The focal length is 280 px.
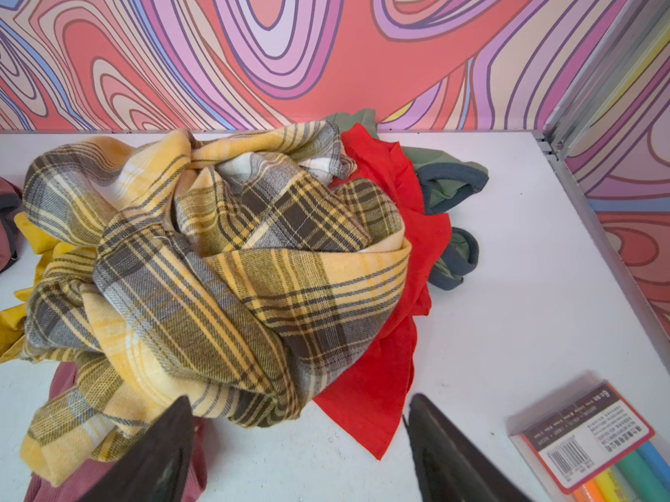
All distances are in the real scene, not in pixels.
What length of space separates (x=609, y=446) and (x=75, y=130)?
868 mm

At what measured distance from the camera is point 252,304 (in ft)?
0.604

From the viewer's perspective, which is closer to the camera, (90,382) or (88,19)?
(90,382)

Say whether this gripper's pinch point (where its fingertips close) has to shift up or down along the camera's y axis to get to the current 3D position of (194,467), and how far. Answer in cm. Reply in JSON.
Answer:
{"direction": "down", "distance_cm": 10.3}

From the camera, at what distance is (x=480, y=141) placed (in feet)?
1.549

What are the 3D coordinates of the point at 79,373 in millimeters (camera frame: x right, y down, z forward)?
(-157, 71, 152)

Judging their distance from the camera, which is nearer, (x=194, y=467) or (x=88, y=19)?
(x=194, y=467)

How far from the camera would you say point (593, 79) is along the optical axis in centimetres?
45.1

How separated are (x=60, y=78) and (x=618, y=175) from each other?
2.914 ft

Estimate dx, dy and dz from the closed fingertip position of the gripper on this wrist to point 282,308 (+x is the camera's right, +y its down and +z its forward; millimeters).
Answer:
(-24, -12, 100)

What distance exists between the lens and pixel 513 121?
51.0 cm

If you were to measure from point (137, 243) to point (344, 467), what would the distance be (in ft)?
0.769

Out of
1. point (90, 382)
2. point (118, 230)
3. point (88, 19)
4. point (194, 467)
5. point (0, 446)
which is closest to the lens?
point (90, 382)

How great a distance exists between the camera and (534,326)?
0.313 m

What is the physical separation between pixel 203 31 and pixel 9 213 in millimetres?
377

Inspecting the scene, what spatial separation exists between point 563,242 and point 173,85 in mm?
613

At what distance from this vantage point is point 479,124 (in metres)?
0.509

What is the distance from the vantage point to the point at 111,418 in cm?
15.4

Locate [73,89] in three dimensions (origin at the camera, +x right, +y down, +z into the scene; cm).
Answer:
(-48.2, -28.0, 45.2)

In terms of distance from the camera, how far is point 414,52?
1.407ft

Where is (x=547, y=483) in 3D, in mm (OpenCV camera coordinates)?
(159, 166, 238)

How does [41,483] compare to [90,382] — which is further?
[41,483]

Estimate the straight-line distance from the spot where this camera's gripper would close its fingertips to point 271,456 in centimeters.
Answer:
18.9

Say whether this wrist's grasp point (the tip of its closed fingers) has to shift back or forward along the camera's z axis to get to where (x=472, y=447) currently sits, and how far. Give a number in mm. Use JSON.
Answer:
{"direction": "back", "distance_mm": 20}

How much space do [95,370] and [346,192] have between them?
21.7 centimetres

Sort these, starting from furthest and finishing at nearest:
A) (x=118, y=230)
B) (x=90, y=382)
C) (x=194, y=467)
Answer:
1. (x=194, y=467)
2. (x=118, y=230)
3. (x=90, y=382)

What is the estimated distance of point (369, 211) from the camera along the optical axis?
0.243 meters
